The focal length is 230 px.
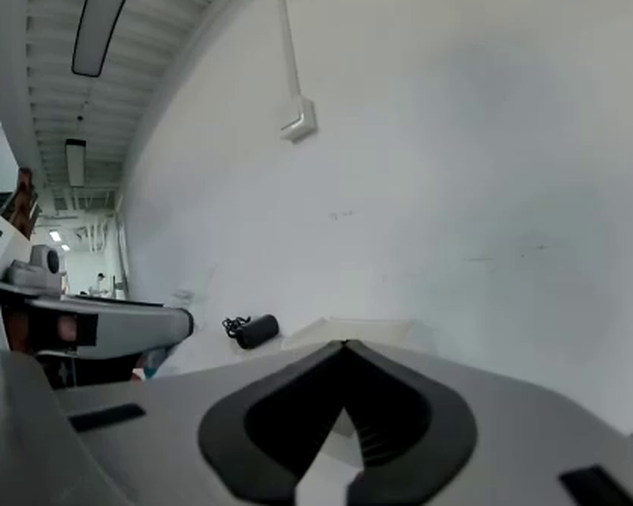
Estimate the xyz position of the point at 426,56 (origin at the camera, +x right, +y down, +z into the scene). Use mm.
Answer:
(210, -384, 318)

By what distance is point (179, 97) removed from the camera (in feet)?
3.546

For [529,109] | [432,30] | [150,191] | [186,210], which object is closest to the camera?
[529,109]

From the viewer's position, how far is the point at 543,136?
0.234 m

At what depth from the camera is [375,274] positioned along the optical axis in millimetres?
472

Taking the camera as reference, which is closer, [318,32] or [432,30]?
[432,30]

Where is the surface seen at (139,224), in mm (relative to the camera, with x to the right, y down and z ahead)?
(-1632, -222, 1846)

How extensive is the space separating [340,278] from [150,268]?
1.840 m

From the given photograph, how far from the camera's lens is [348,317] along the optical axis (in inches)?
20.96

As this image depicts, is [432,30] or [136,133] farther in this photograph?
[136,133]

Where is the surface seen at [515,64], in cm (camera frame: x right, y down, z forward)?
(34.2, -32.2, 22.5)

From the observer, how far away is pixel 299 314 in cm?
63.2

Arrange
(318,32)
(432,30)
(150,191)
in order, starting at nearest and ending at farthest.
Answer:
1. (432,30)
2. (318,32)
3. (150,191)

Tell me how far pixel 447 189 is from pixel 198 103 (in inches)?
45.18

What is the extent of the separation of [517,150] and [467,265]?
218mm

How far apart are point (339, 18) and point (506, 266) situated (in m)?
0.700

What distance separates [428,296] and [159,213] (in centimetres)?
161.8

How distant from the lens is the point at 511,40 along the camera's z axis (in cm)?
21.4

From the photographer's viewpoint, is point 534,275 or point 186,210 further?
point 186,210

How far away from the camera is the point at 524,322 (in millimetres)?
301

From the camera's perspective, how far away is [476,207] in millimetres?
329

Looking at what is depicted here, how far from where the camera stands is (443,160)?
1.145 ft

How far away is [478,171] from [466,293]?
8.68 inches
